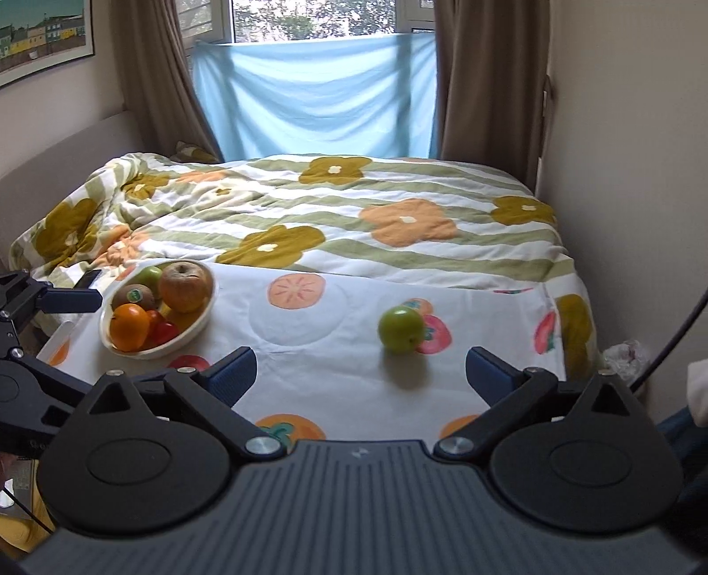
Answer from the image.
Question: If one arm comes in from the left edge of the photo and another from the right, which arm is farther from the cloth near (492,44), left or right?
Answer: left

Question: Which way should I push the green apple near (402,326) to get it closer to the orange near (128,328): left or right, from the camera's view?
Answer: left

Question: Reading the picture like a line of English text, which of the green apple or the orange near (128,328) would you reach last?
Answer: the green apple

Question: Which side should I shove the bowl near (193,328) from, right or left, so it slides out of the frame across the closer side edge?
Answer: right

